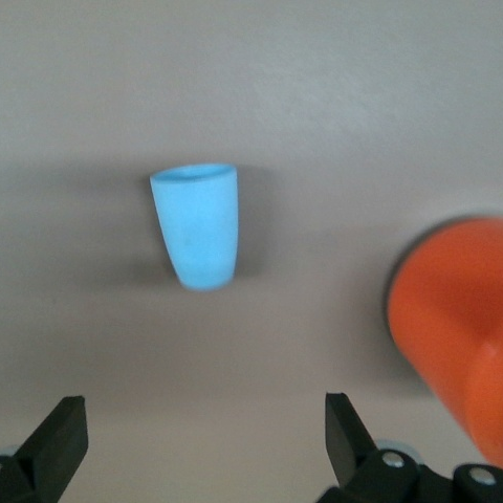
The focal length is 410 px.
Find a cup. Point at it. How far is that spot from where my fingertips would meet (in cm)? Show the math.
Where the fingertips would meet: pixel (206, 400), depth ≈ 16.4 cm
Cup: pixel (197, 224), depth ≈ 34.7 cm
Ahead = object depth − fingertip depth = 34.7 − 16.4 = 18.3 cm
Right of the fingertips ≈ -2.0 cm
Down from the fingertips ≈ -8.4 cm
Straight-line distance = √(ahead² + right² + down²) = √(18.3² + (-2.0)² + (-8.4)²) = 20.2 cm
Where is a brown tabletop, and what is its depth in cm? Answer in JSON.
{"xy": [22, 105], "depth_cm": 38.5}
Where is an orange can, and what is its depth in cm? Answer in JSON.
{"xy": [477, 347], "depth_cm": 27.9}
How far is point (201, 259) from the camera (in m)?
0.36
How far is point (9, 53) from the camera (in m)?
0.37
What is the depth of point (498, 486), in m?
0.09
